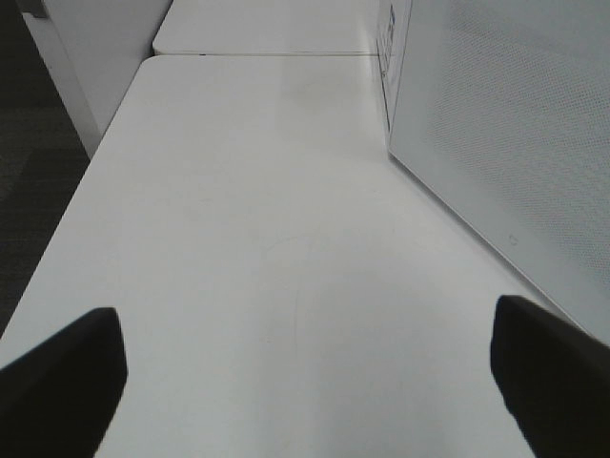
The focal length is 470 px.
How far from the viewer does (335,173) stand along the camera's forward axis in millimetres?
516

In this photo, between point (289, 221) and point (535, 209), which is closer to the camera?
point (535, 209)

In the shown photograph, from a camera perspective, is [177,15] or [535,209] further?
[177,15]

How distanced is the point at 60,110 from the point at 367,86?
155.6 cm

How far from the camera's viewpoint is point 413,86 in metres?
0.444

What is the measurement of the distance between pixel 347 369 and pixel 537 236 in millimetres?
186

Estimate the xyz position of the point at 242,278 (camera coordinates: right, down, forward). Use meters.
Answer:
(-0.055, 0.063, 0.426)

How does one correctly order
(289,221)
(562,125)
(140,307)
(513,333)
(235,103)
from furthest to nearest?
1. (235,103)
2. (289,221)
3. (140,307)
4. (562,125)
5. (513,333)

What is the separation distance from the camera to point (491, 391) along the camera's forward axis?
1.159 feet

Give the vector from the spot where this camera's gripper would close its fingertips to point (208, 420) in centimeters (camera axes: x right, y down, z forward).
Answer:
(-6.9, 12.2, 22.3)

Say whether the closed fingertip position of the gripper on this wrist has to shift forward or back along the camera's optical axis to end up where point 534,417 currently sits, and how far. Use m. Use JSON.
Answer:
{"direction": "back", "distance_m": 0.018}

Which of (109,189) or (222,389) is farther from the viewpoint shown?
(109,189)

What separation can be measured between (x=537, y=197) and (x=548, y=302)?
0.098 m

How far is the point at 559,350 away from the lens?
93 mm

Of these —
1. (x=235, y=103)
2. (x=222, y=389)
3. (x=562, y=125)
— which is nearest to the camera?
(x=562, y=125)

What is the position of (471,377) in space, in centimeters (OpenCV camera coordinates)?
(12.8, 12.8, 36.1)

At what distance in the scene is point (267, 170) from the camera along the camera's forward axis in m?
0.522

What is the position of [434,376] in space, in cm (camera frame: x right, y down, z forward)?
(10.0, 12.8, 36.1)

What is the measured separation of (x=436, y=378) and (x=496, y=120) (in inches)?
8.06

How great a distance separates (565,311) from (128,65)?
58.1 centimetres

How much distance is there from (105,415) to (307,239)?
1.147 feet

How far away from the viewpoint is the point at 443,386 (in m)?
0.356

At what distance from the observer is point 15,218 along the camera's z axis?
143.8 cm

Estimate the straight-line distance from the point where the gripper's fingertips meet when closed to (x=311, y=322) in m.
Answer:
0.281

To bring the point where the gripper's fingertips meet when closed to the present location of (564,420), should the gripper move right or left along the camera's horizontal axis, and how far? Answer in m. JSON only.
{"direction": "right", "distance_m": 0.051}

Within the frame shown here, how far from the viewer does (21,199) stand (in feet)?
4.882

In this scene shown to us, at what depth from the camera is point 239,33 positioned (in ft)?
2.385
